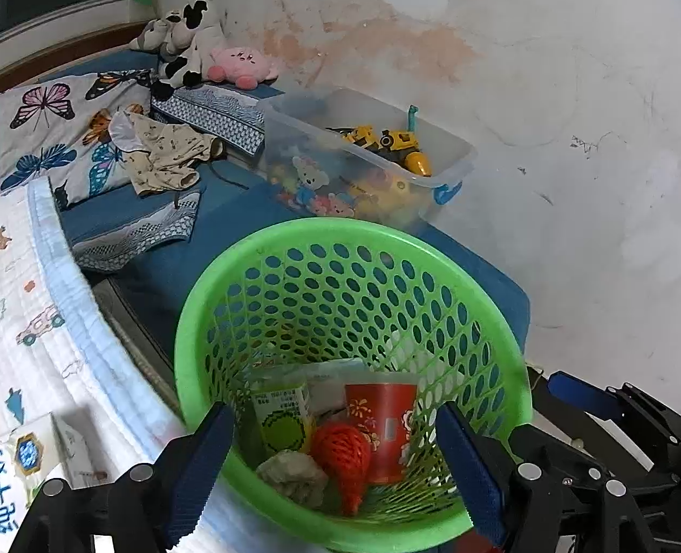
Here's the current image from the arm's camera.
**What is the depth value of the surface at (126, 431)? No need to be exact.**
~6 in

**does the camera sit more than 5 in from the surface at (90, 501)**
no

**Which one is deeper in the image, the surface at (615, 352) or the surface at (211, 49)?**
the surface at (211, 49)

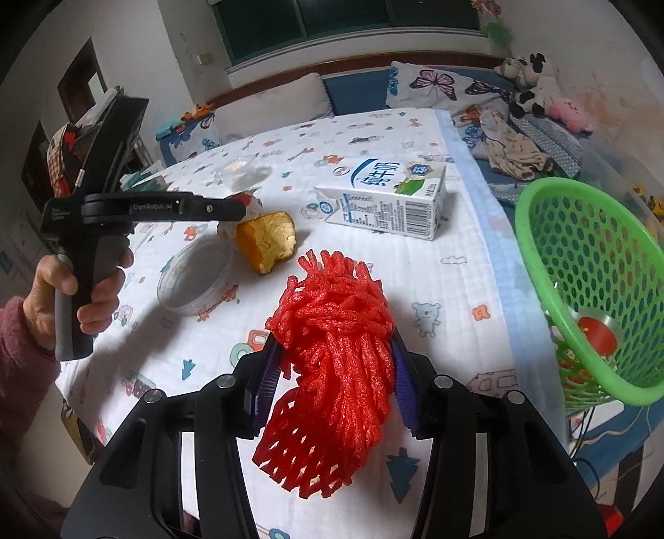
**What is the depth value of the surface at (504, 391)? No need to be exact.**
~4 in

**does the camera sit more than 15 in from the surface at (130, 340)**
no

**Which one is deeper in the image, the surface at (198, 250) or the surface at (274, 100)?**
the surface at (274, 100)

